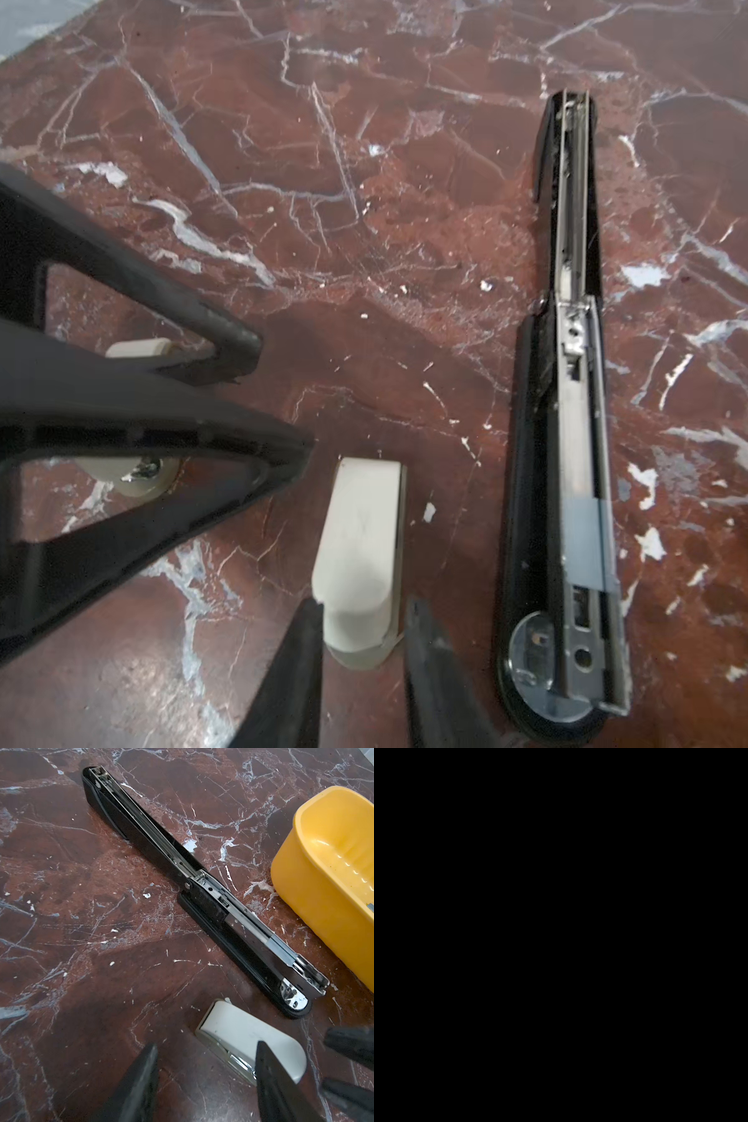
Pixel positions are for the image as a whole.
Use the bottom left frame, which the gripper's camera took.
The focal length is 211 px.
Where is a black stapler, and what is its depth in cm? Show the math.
Location: (200, 884)
Edges: (81, 780), (312, 1002)
Size in the image = sqrt((312 - 81)^2 + (1002 - 780)^2) = 320 px
Real size: about 27.2 cm
Distance from the camera = focal length * real size / size in the image = 211 * 27.2 / 320 = 17.9 cm
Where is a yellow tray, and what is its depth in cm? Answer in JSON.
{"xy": [329, 910], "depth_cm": 19.4}
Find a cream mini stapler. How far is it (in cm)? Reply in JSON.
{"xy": [245, 1036], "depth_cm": 12.6}
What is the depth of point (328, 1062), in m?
0.180
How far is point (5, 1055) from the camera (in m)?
0.124
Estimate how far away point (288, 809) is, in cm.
31.9
